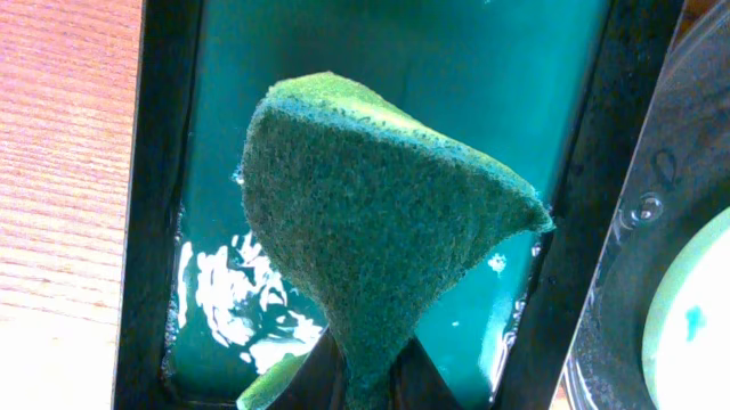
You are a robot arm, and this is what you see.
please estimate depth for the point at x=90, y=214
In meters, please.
Around 0.165 meters
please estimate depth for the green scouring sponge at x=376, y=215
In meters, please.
Around 0.068 meters
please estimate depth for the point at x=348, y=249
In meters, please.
Around 0.070 meters
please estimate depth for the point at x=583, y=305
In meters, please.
Around 0.160 meters
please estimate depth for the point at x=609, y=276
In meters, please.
Around 0.204 meters
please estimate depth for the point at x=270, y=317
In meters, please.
Around 0.180 meters
